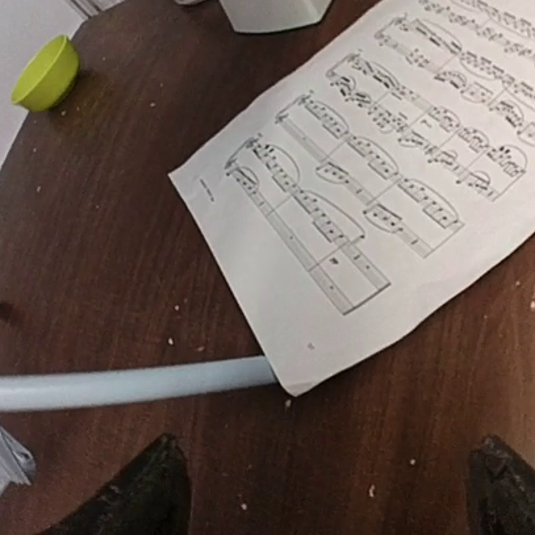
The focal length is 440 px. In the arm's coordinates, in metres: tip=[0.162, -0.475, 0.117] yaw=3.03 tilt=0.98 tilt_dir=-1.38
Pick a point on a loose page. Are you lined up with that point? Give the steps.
Loose page: pixel (430, 154)
Going straight down, the gripper lands at: (424, 454)
Error right in the picture ≈ 0.018 m
Error up in the picture ≈ 0.153 m
Picture right, in the arm's axes = (cos(yaw), sin(yaw)) = (cos(3.03), sin(3.03)) = (-0.994, 0.111)
Picture up, in the arm's axes = (-sin(yaw), cos(yaw)) = (-0.111, -0.994)
Move = error right * picture right + error up * picture up = 0.018 * (-0.994, 0.111) + 0.153 * (-0.111, -0.994) = (-0.035, -0.150) m
Target = tip + move = (0.162, -0.475) + (-0.035, -0.150) = (0.127, -0.625) m
Length of the move = sqrt((-0.035)^2 + (-0.150)^2) = 0.154 m
Lined up (within 0.02 m)? 0.154 >= 0.02, so no
